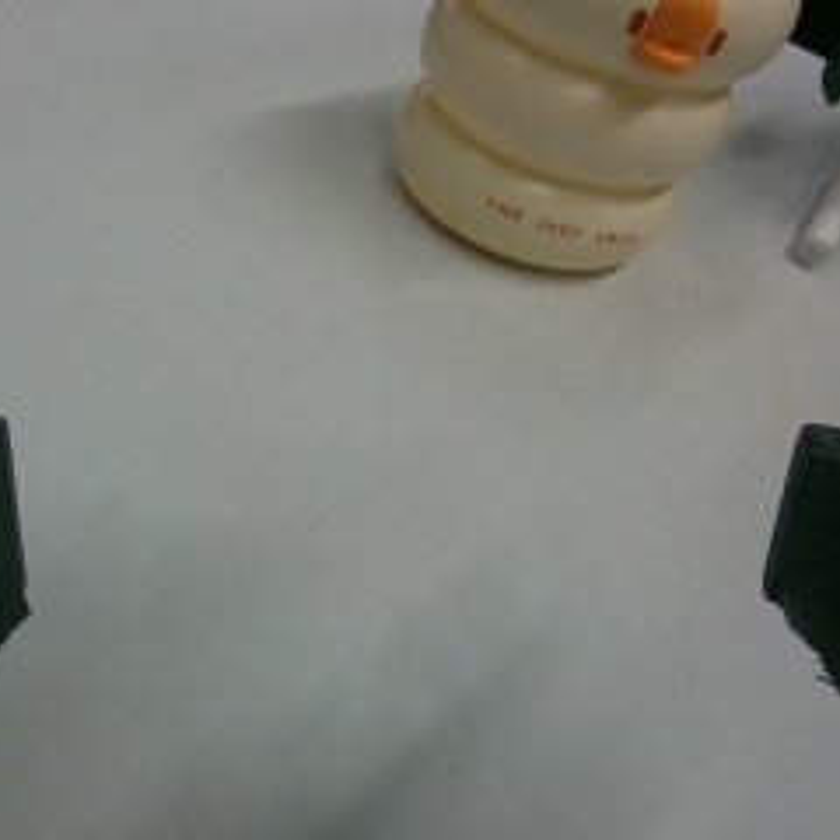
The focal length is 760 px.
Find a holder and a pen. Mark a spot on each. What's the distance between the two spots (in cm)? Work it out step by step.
Holder: at (579, 120), depth ~ 21.2 cm
Pen: at (834, 215), depth ~ 31.6 cm
Difference in the image plane ~ 14.3 cm
Depth difference = 31.6 - 21.2 = 10.4 cm
Straight-line distance = sqrt(difference in the image plane**2 + depth difference**2) = sqrt(14.3**2 + 10.4**2) = 17.7 cm
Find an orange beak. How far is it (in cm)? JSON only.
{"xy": [673, 33], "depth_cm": 19.0}
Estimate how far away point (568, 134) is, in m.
0.21
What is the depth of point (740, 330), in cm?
26.3
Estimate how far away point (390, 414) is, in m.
0.20
